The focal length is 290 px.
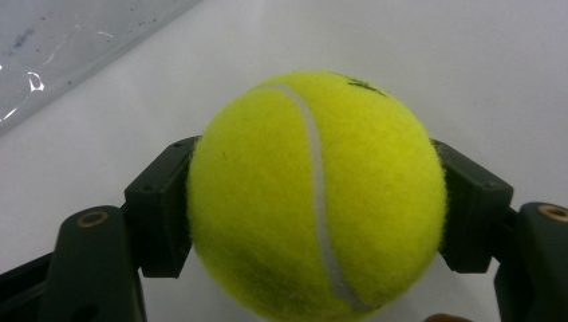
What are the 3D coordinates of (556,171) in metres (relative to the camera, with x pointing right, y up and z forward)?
(0.102, -0.004, 0.108)

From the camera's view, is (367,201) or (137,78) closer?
(367,201)

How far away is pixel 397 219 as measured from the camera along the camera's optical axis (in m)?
0.046

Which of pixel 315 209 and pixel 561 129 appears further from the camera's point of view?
pixel 561 129

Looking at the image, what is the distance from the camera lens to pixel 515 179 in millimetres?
109

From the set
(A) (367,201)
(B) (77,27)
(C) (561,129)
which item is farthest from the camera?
(B) (77,27)

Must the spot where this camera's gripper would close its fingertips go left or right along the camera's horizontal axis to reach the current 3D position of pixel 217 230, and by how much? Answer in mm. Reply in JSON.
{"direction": "left", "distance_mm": 21}

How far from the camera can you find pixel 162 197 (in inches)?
2.61

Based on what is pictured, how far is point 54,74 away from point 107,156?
0.158 ft

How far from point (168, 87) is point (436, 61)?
11.3 centimetres

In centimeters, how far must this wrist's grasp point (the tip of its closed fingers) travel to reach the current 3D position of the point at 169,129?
6.3

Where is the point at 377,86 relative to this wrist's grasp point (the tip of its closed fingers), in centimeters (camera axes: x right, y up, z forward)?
(2.9, 3.7, 0.6)

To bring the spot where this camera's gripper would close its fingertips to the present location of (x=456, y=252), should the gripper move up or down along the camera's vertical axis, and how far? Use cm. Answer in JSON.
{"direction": "down", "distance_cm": 1.7}

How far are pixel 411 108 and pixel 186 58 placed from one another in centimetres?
9.8

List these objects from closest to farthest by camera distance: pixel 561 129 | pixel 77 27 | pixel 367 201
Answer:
pixel 367 201 < pixel 561 129 < pixel 77 27

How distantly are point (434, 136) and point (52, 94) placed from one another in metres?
0.168

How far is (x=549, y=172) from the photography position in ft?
0.355

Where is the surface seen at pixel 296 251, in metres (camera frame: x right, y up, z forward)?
(0.002, -0.014, 0.046)

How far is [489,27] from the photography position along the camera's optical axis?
0.383 ft

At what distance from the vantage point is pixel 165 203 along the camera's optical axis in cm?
6.7

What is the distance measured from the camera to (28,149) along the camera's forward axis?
131mm

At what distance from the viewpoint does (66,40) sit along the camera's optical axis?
0.135 metres

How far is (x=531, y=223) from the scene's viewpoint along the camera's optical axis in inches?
2.40

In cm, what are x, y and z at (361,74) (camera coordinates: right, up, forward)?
(3.2, 3.6, 12.0)

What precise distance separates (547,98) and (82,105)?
0.194m

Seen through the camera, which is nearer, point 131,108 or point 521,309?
point 521,309

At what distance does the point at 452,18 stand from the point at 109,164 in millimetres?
158
